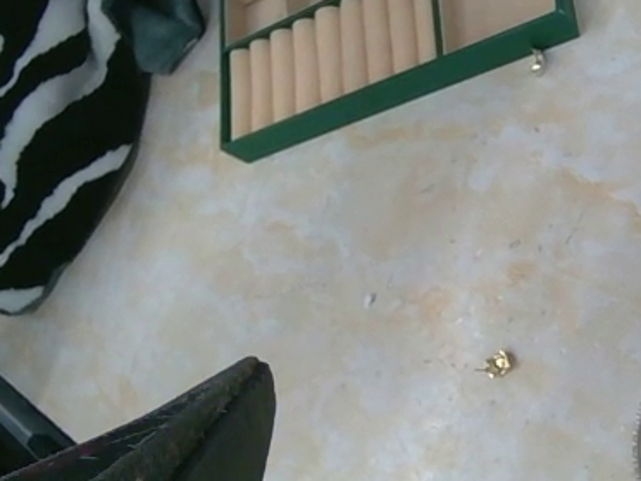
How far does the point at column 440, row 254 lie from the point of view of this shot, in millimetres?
373 millimetres.

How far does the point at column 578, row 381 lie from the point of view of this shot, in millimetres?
312 millimetres.

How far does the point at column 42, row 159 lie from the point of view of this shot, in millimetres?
538 millimetres.

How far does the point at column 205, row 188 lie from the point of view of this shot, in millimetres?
494 millimetres.

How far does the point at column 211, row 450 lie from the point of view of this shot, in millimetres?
117 millimetres.

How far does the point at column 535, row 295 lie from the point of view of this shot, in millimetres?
335 millimetres.

